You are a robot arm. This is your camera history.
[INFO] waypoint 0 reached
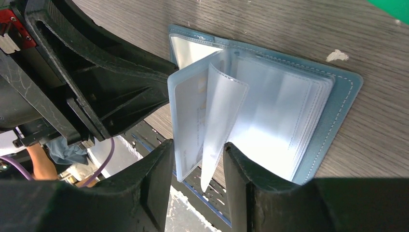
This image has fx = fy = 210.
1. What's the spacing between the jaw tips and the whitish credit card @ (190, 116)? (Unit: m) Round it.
roughly 0.02 meters
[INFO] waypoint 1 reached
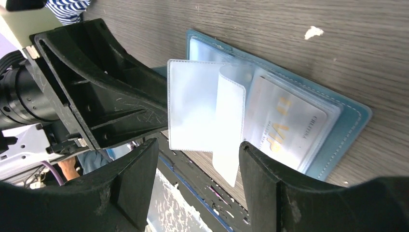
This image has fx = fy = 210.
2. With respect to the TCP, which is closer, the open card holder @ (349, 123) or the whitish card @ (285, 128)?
the whitish card
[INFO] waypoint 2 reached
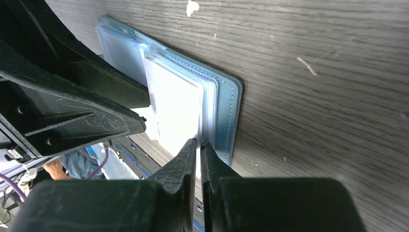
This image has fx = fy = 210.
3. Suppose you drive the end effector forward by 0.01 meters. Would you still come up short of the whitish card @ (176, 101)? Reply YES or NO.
YES
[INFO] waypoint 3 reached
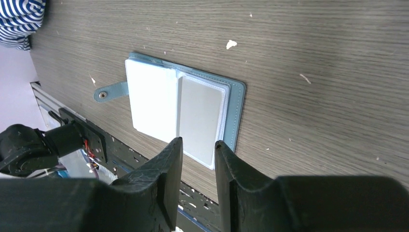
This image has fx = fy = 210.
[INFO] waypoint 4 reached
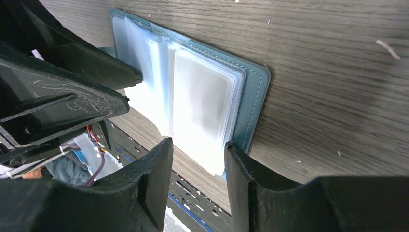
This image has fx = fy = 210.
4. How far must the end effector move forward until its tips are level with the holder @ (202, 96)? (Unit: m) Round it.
roughly 0.02 meters
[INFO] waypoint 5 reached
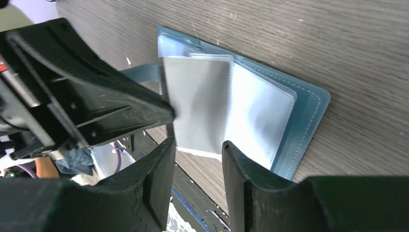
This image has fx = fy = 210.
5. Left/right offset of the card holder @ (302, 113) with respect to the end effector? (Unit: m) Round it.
0.06 meters to the right
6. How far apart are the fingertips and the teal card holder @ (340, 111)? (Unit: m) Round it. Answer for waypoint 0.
roughly 0.09 meters
